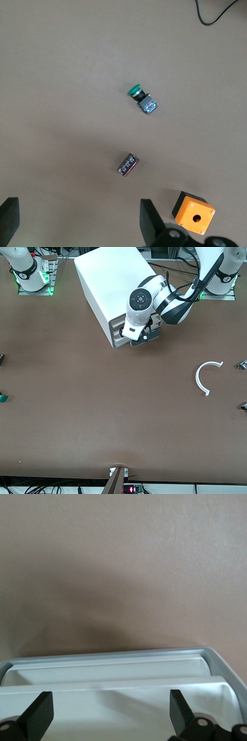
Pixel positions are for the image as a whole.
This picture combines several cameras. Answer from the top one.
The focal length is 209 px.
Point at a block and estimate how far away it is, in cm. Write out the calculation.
Location: (129, 164)
Edges: (120, 174), (135, 155)
Apparent size = √((135 − 120)² + (174 − 155)²) = 24 px
True size ≈ 6.7 cm
Depth = focal length × true size ÷ apparent size = 209 × 6.7 ÷ 24 = 58.3 cm
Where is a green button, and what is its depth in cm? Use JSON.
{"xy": [142, 98], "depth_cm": 54.1}
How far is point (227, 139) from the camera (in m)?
0.567
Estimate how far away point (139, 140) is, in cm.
58.2
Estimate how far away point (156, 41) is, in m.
0.542
